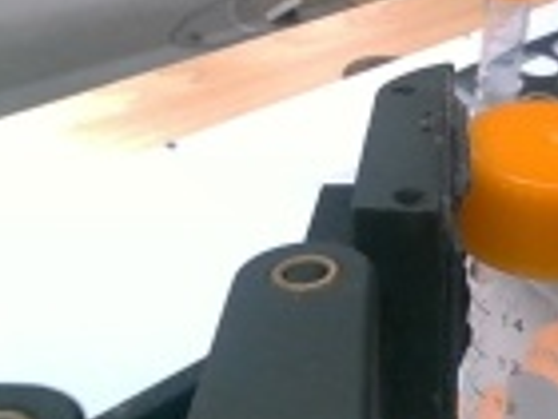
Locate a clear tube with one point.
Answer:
(548, 189)

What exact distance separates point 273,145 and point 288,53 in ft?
0.439

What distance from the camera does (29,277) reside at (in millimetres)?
364

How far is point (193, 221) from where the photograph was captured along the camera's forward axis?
0.387m

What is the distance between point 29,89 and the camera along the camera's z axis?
1.868 m

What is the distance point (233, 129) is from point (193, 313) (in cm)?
12.7

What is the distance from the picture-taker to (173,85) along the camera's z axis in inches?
20.45

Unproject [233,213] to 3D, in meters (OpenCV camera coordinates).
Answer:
(-0.018, 0.001, 0.389)

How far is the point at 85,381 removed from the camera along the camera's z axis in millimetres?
321

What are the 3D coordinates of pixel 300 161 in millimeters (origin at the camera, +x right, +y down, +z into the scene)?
(12, -23, 420)

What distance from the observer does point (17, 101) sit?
6.004 ft

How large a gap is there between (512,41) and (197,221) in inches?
6.20

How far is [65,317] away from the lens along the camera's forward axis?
0.346m

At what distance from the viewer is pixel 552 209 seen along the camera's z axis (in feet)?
0.288
